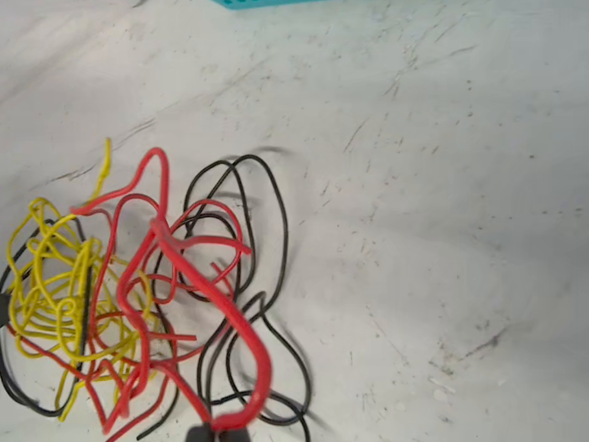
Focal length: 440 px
Of the spot at pixel column 531, row 44 and the spot at pixel column 203, row 247, which lies nearer to the camera?
=> The spot at pixel column 531, row 44, I think.
Can you tell how far the spot at pixel column 167, row 343 is from the camera? Use inches.
=> 10.7 inches, roughly.
What distance separates the spot at pixel column 41, row 404 from the spot at pixel column 130, row 348? Use inches.
=> Best guess: 4.3 inches.
